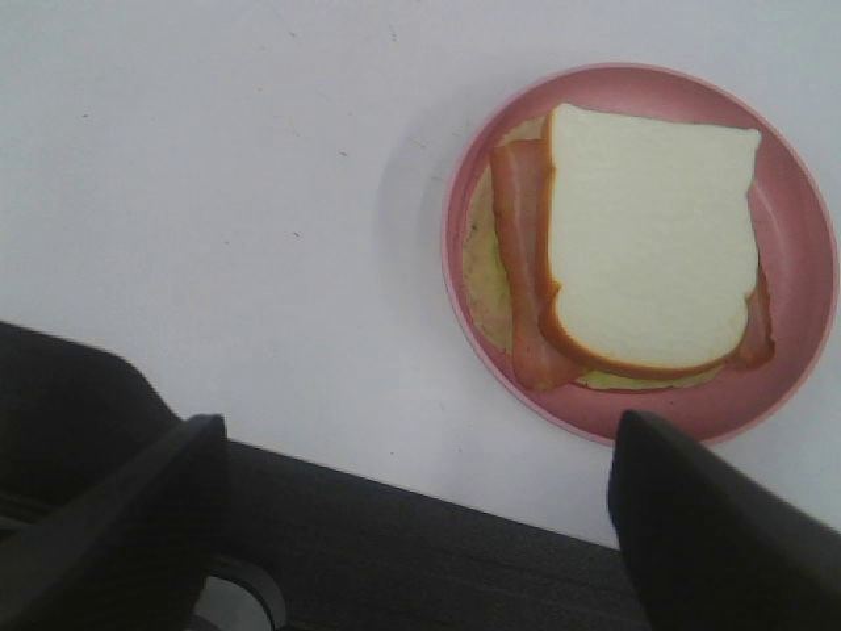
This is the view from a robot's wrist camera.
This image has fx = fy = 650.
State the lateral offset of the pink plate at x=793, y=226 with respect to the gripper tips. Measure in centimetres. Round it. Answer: Right by 21 centimeters
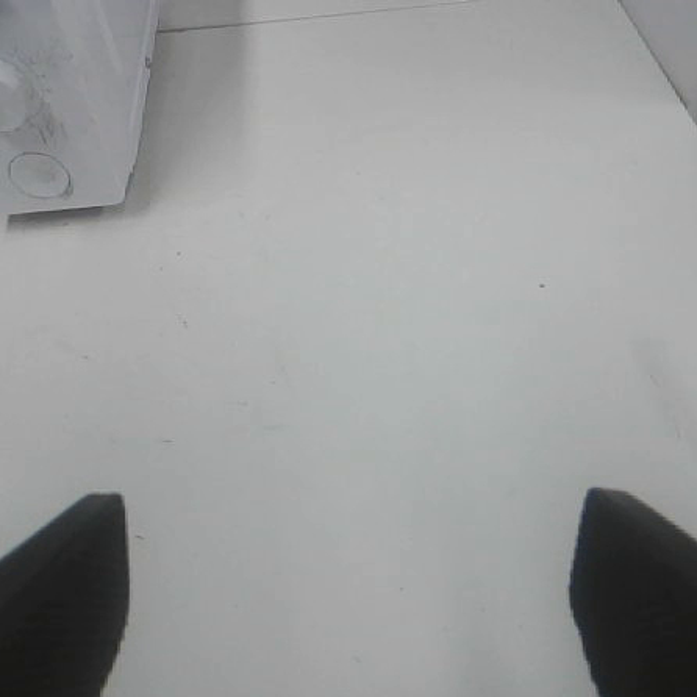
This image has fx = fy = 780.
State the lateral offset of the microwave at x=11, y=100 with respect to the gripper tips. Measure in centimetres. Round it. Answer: Left by 18 centimeters
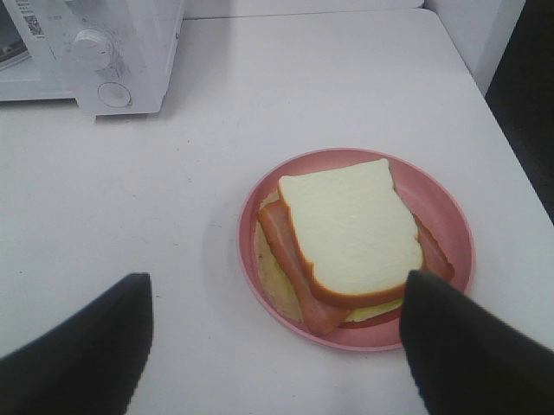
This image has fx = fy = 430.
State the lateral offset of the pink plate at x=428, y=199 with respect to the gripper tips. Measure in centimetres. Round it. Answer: Right by 15 centimeters
